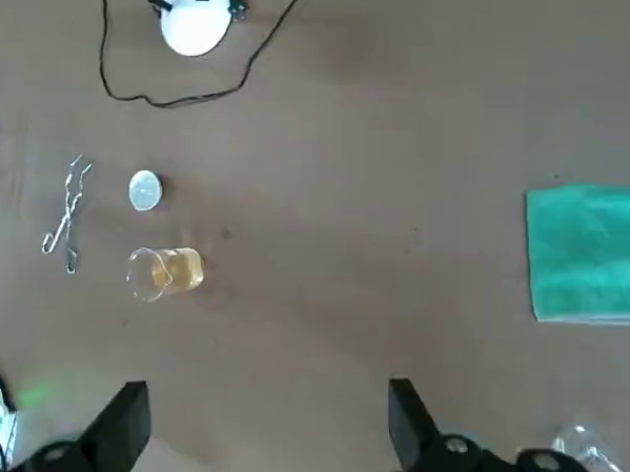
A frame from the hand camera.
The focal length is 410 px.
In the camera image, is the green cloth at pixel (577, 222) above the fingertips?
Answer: yes
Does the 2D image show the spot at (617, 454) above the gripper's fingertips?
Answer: no
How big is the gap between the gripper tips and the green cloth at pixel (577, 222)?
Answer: 0.416 m
